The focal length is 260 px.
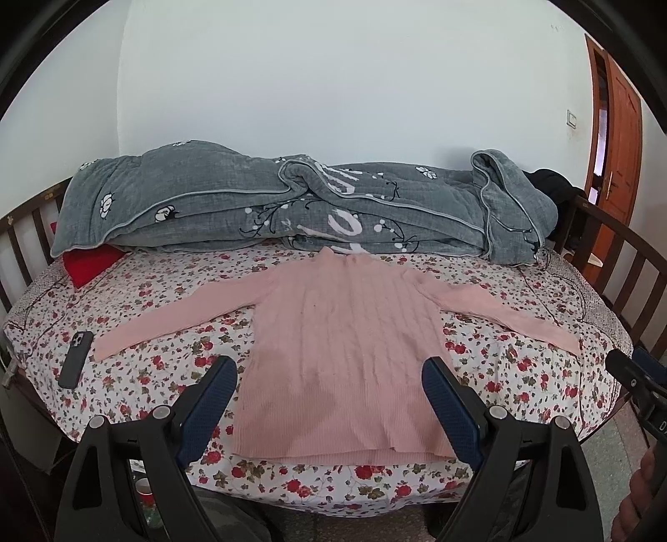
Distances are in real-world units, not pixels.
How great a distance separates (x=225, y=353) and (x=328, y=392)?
184 millimetres

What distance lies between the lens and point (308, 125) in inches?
32.10

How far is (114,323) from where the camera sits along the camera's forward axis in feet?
1.388

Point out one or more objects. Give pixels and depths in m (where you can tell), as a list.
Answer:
- pink long-sleeved sweater [342,346]: 0.419 m
- red cushion [90,265]
- dark phone [75,365]
- grey quilt [292,209]: 0.658 m
- bed [521,384]: 0.329 m

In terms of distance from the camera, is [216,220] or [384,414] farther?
[216,220]

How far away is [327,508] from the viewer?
0.246m

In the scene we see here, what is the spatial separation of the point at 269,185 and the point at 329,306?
1.318 feet

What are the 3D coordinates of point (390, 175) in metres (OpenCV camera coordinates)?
(0.215, -0.396, 0.815)

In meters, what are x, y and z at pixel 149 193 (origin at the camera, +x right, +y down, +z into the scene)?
(-0.507, -0.272, 0.557)

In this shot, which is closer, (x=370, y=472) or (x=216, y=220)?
(x=370, y=472)

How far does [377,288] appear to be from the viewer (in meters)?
0.569

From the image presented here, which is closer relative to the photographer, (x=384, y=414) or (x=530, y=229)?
(x=384, y=414)

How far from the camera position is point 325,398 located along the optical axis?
338mm

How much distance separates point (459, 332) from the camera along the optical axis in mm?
439

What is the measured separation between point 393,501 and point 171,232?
789 millimetres

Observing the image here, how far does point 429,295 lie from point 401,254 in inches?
7.75

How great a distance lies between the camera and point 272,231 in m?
0.675

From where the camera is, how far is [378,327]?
0.461 meters
